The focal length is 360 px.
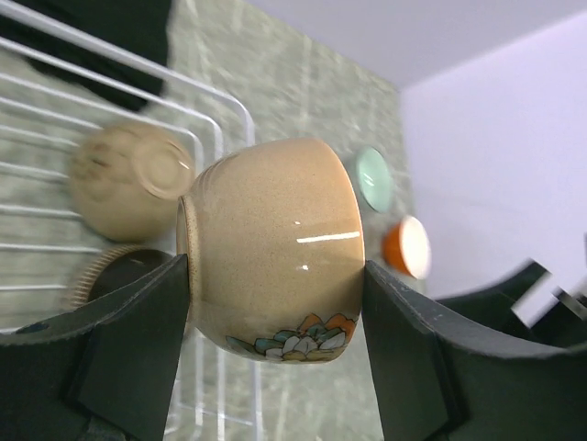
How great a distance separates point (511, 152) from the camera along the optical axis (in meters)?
0.73

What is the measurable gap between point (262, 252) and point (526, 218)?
75.1 centimetres

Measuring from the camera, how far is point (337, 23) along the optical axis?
0.60 m

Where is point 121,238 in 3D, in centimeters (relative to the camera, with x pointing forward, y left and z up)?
(30.5, 14.6, -1.3)

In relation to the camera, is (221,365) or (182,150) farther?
(221,365)

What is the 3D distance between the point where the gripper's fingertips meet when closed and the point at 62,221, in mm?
249

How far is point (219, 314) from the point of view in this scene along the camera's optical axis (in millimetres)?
139

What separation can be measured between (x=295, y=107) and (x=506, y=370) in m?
0.56

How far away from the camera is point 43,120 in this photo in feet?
1.01

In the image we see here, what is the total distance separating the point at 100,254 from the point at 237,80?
0.29m

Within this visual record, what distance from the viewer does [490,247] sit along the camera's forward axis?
0.76 m

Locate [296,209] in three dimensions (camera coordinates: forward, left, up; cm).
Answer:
(13.6, -0.2, 0.5)

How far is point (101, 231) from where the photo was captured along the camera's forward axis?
0.981 feet

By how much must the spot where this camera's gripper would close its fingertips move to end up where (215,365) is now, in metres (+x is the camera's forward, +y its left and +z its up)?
(0.245, 0.078, -0.139)

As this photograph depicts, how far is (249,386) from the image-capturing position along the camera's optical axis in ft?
1.39

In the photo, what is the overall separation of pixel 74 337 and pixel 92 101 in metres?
0.34

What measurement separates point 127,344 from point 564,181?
81.0 cm

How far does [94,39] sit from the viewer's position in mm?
326

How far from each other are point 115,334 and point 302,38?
0.63m

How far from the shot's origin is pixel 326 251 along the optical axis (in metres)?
0.13

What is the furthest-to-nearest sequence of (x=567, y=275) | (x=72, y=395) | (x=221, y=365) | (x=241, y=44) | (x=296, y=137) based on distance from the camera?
(x=567, y=275), (x=296, y=137), (x=241, y=44), (x=221, y=365), (x=72, y=395)

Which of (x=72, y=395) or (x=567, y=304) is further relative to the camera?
(x=567, y=304)

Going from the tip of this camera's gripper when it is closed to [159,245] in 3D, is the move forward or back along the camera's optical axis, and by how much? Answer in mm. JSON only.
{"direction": "forward", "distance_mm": 217}

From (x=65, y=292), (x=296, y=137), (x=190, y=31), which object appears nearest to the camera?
(x=65, y=292)

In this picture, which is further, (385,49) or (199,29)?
(385,49)

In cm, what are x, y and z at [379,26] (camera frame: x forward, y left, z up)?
(62.6, -15.3, 34.5)

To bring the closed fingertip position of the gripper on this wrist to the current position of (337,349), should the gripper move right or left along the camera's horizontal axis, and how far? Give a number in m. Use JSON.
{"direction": "right", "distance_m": 0.025}
